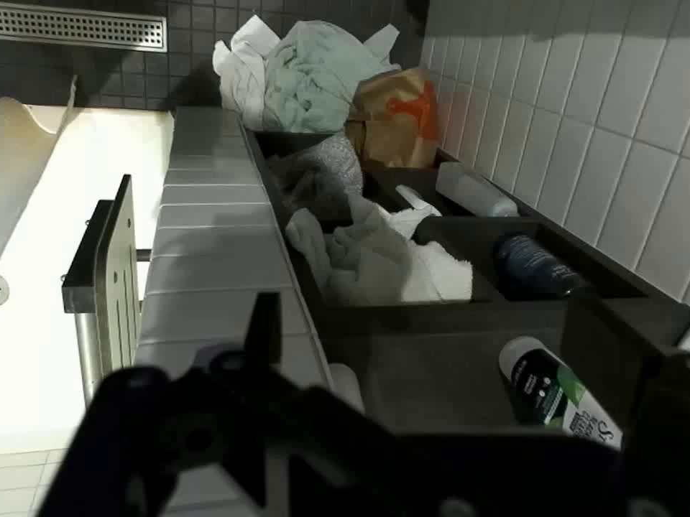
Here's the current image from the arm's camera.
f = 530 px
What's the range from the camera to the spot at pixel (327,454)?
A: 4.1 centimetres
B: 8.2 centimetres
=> B
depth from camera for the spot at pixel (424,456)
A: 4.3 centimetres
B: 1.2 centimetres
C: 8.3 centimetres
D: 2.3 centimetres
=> C
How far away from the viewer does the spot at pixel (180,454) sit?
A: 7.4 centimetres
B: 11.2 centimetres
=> B
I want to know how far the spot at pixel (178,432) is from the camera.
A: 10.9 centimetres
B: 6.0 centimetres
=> A
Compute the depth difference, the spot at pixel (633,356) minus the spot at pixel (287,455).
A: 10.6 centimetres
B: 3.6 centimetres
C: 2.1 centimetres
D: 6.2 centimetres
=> B
